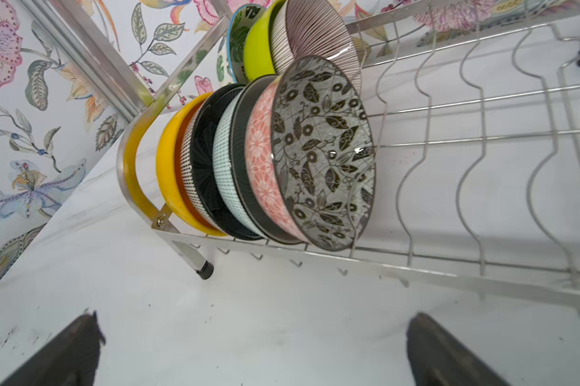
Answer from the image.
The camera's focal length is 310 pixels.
Operator: In the tool frame, what's the up-or-down component of the offset to the yellow bowl near 259,56 from the tool axis?
Robot: Looks like 3.2 centimeters up.
Operator: Determine if the yellow bowl near 259,56 is positioned left of the end effector.
Robot: No.
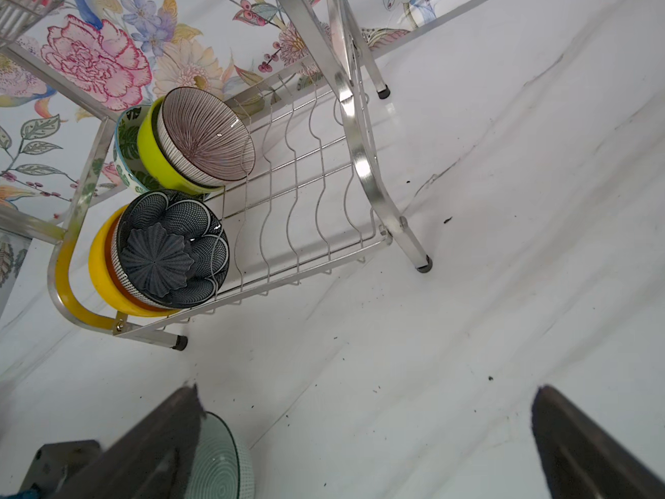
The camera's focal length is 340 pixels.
Operator: Determine if the rack near 311,212 is positioned left of the end effector.
Robot: Yes.
